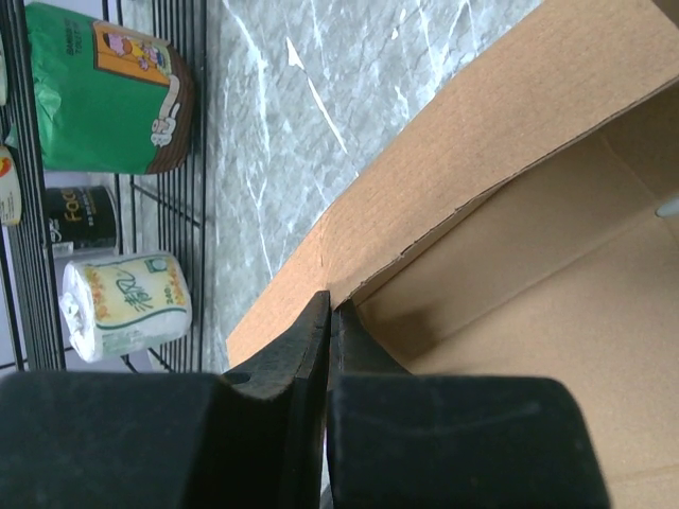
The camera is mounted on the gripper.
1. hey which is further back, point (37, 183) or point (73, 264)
point (73, 264)
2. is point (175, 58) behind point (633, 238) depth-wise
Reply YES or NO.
YES
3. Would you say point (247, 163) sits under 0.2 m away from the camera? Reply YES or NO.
NO
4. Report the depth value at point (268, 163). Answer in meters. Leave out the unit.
0.333
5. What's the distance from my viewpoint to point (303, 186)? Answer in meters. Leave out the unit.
0.307
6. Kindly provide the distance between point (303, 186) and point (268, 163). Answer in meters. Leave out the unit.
0.046
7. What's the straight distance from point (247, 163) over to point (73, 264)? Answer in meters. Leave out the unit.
0.201
